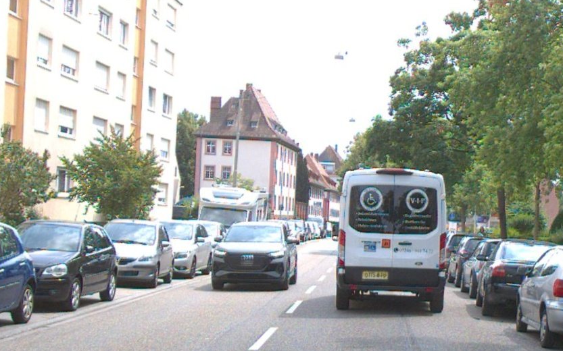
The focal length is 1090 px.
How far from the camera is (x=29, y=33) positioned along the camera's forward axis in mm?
49199

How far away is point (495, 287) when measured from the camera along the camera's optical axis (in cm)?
1940

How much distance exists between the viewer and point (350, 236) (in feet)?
62.0

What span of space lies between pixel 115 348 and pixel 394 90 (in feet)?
162

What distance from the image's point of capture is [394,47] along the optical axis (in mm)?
62816

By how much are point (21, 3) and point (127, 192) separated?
8957 mm

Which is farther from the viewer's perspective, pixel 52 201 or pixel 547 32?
pixel 52 201

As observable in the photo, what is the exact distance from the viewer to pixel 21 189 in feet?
140

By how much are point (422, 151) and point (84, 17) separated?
60.6ft

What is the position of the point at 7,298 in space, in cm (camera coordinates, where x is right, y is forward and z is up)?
(-384, 1591, -167)

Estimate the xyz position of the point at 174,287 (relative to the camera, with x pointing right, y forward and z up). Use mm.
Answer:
(-2722, 28244, -2744)

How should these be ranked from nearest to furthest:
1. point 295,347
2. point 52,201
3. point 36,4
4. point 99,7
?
point 295,347, point 52,201, point 36,4, point 99,7

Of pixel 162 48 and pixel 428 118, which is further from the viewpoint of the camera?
pixel 162 48

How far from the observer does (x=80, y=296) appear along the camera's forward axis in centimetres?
1956

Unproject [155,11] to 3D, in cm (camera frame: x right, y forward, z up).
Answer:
(-774, 6952, 969)

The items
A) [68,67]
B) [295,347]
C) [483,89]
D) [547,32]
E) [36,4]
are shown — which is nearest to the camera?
[295,347]

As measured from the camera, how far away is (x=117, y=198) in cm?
5066

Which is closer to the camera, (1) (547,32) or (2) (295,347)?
(2) (295,347)

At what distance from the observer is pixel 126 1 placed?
63128mm

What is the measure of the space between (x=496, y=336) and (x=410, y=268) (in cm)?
289

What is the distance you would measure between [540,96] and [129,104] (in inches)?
1222

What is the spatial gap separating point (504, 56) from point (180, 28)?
41.2m

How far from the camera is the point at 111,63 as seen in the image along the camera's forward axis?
200ft
